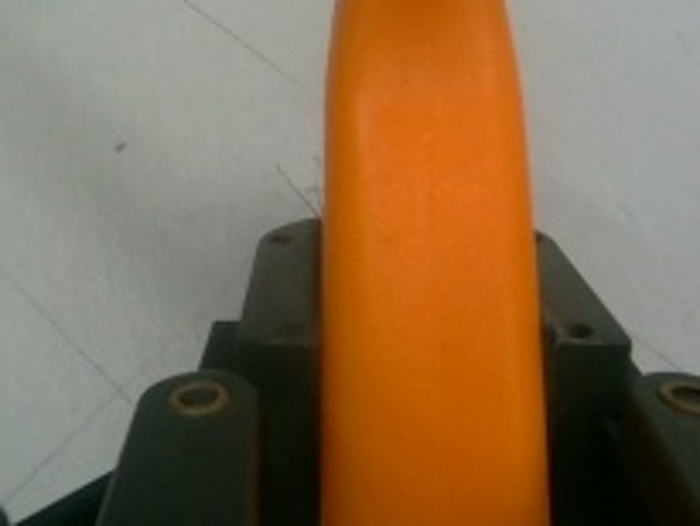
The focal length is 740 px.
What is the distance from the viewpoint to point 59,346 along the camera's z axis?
0.181m

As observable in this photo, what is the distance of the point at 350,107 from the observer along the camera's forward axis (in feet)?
0.266

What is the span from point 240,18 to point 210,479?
0.182 m

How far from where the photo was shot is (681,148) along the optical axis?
0.666ft

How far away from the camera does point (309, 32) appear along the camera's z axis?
216 millimetres

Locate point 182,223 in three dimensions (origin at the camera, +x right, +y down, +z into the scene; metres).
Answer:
(-0.044, -0.010, 0.193)

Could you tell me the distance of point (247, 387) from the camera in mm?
74

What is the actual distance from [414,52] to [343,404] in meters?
0.039

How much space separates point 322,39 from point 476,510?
171 mm

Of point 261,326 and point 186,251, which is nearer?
point 261,326

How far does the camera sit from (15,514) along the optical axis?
167mm

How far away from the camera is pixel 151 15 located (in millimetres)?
218

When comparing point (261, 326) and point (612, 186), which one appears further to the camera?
point (612, 186)

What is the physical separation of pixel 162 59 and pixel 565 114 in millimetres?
116

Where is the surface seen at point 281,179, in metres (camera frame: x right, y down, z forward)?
(-0.018, -0.022, 0.198)

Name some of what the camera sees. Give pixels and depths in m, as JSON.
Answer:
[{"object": "orange handle", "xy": [435, 343], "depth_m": 0.074}]

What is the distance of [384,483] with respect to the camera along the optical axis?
2.81 inches
